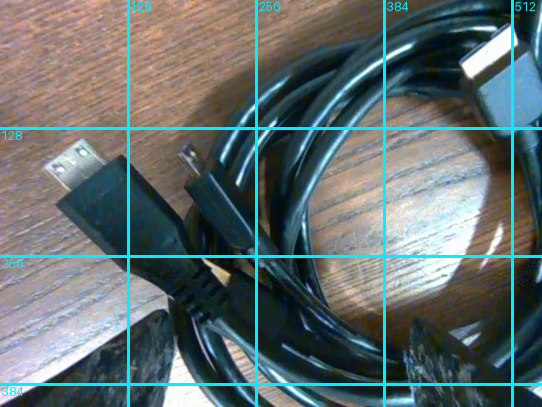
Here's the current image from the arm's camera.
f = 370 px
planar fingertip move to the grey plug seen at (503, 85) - 44 mm to the right, 60 mm up
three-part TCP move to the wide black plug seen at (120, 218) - 37 mm to the left, 34 mm up, 0 mm back
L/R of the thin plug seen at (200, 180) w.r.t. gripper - left
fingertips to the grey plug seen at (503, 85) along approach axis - 9 mm
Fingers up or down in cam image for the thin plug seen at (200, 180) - up
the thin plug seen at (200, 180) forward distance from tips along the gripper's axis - 8 mm
